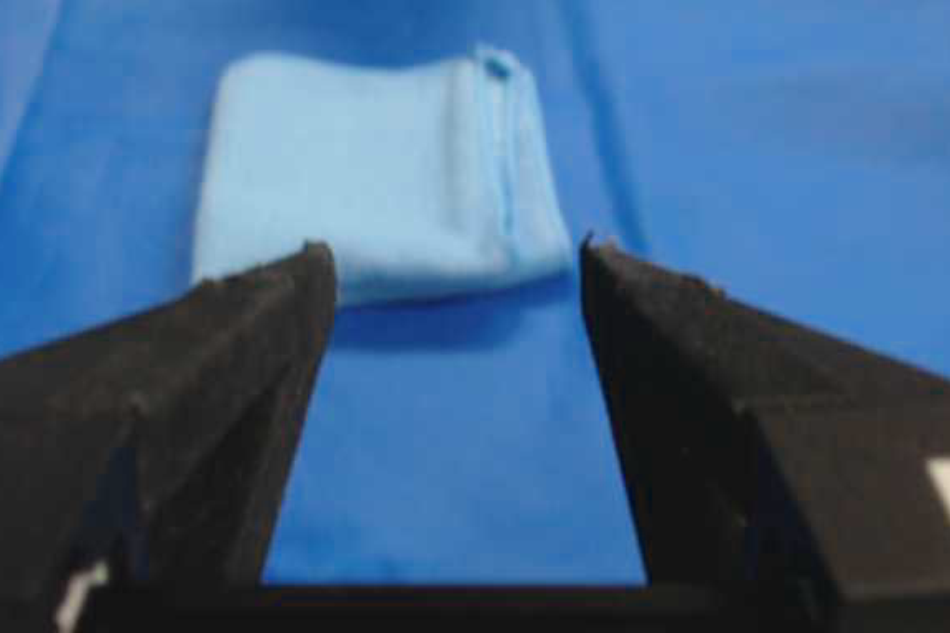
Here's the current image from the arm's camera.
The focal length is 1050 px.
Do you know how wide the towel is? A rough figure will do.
roughly 15 centimetres
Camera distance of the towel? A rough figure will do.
roughly 46 centimetres
